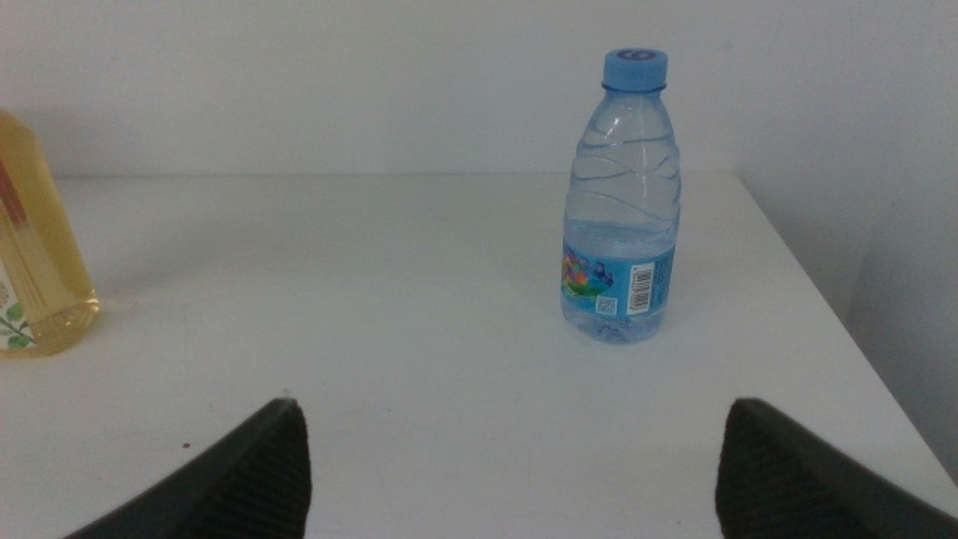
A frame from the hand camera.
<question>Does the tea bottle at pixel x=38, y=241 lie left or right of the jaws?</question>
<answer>left</answer>
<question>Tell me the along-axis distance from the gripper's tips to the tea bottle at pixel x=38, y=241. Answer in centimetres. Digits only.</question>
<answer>27.2</answer>
